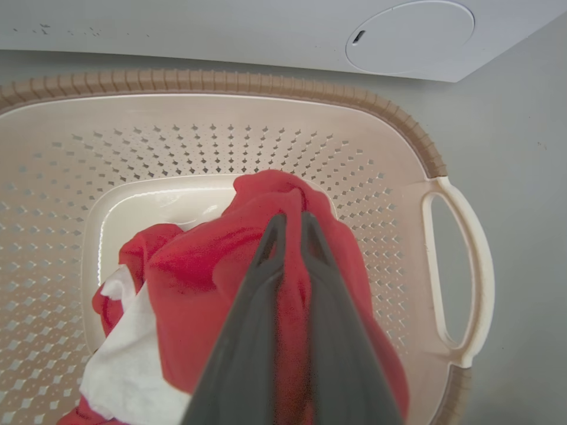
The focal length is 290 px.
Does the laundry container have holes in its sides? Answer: Yes, many small holes.
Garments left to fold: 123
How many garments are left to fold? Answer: 123 garments
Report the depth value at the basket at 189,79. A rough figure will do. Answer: around 0.17 metres
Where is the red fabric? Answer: The red fabric is inside the beige basket.
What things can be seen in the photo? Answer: There is a beige basket with a handle, red and white cloth, a dark gripper, and part of a white appliance on a grey floor.
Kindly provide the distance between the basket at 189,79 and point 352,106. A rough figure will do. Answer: around 0.10 metres
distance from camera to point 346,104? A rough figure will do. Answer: around 0.18 metres
